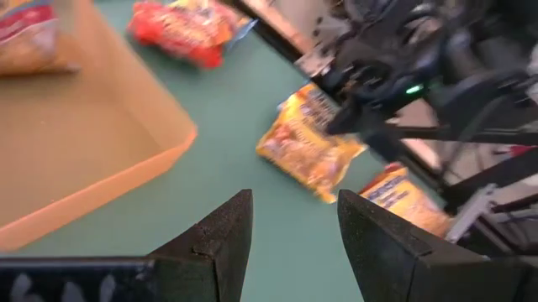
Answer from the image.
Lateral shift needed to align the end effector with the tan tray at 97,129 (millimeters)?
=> 201 mm left
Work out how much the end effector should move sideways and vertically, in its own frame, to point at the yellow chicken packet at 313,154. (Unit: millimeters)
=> 48 mm right; 79 mm down
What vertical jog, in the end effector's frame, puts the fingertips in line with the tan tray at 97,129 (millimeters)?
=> 21 mm down
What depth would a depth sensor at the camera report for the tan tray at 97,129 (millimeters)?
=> 296 mm
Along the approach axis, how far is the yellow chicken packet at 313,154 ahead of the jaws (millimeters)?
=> 268 mm
